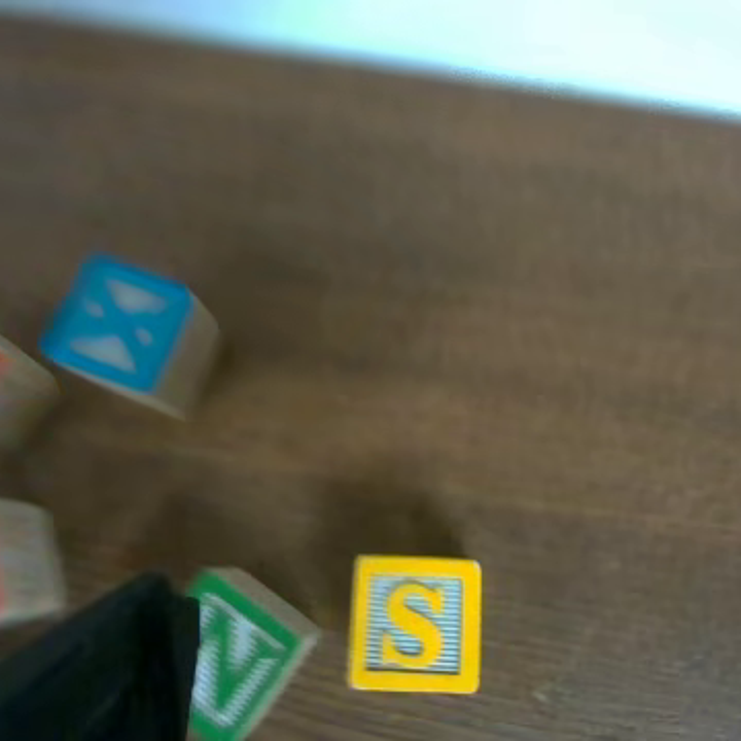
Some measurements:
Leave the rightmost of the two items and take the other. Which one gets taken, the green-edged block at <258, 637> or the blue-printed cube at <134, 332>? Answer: The blue-printed cube.
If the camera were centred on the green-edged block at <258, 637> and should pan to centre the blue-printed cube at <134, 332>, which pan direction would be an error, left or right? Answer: Right.
